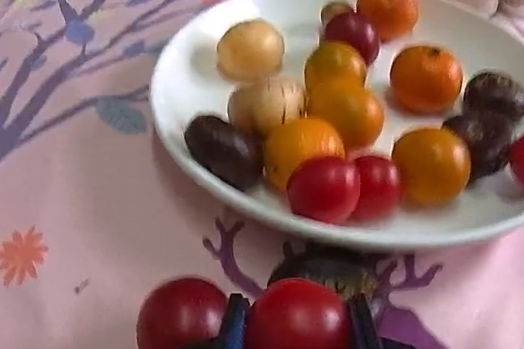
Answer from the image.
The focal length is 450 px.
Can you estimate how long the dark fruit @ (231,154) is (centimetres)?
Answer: It comes to about 3.9 centimetres.
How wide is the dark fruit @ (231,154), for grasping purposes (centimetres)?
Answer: Probably around 2.2 centimetres.
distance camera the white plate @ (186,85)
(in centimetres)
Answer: About 25.4 centimetres from the camera.
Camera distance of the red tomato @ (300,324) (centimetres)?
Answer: The red tomato @ (300,324) sits about 11.3 centimetres away.
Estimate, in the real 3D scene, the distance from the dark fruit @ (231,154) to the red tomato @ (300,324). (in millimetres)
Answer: Straight line: 99 millimetres.
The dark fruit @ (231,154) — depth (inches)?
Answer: Roughly 7.6 inches from the viewpoint.
